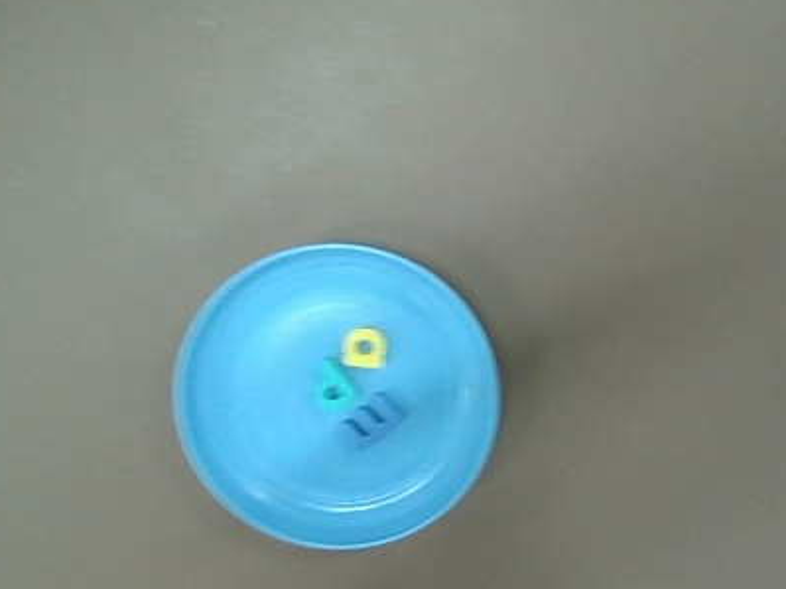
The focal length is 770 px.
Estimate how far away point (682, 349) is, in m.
0.508
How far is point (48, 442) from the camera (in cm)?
49.1
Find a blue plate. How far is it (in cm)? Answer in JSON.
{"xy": [337, 456], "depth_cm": 49.8}
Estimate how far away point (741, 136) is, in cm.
48.0
